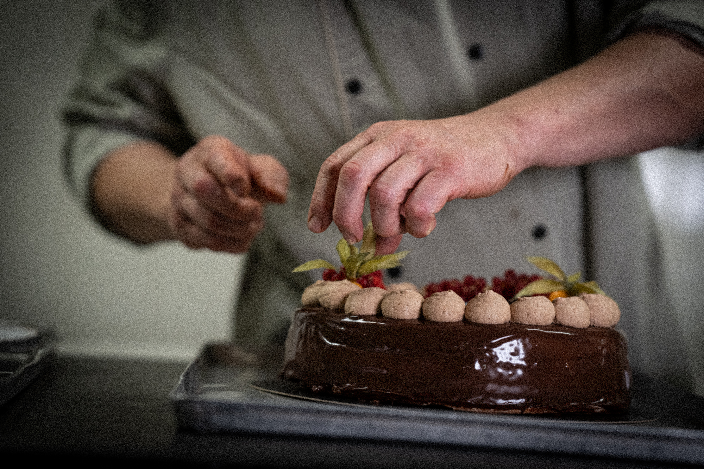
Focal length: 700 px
Depth-wise, the surface at (423, 17) or the chocolate cake: which comes first? Answer in JSON.
Answer:
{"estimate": "chocolate cake"}
Is the gap between the camera and the surface at (254, 11) smaller than 1.7 m? Answer in JSON.
Answer:
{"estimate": true}
How far is the green leaf garnish located at (358, 257) from me, looking through this camera? Give it in meters. Answer in JSON.
Answer:
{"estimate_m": 0.539}
the depth at the surface at (702, 49)? Give it in meters. Answer in JSON.
Answer:
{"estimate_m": 0.563}
What's the depth to the surface at (628, 132)? Give it in meters. Answer in JSON.
Answer:
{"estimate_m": 0.591}
